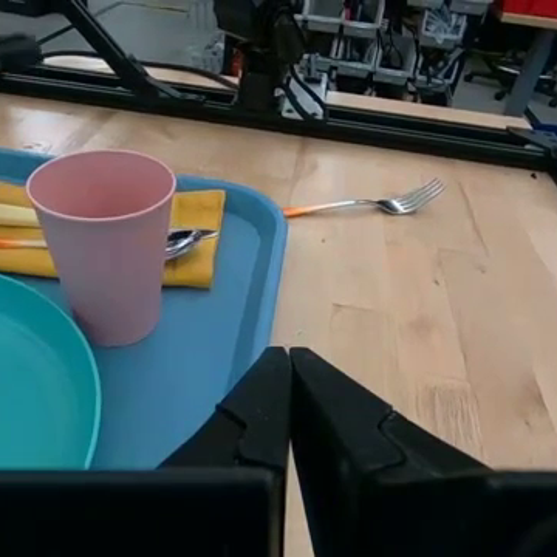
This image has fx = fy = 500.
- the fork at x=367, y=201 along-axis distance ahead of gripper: 41 cm
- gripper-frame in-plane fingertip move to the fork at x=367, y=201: right 12 cm and down 4 cm
